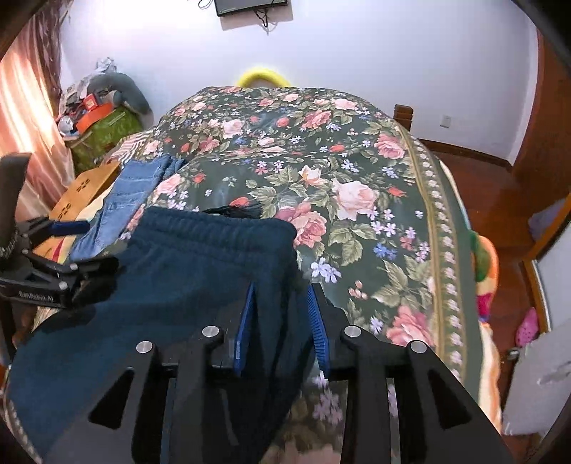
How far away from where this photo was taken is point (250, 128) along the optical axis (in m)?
0.46

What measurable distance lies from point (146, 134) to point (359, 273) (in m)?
1.08

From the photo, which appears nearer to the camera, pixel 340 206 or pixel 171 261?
pixel 171 261

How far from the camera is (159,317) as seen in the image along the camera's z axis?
0.13 meters

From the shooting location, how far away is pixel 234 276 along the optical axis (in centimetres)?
14.2

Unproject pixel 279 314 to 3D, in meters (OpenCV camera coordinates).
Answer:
(0.000, 0.045, 0.123)

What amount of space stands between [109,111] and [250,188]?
62.79 inches

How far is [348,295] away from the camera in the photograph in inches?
7.33

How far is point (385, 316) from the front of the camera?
176mm

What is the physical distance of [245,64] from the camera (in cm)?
103.0

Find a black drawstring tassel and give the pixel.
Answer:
(235,211)

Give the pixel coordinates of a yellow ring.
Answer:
(262, 75)

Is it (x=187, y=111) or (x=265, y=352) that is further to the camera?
(x=187, y=111)

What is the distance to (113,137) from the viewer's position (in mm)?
1084

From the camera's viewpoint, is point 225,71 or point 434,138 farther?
point 434,138

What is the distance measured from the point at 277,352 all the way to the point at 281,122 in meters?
0.44

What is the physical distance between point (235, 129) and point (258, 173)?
0.27 m

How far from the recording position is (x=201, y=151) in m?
0.48

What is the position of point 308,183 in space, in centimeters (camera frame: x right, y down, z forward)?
(3.5, -6.4, 25.4)
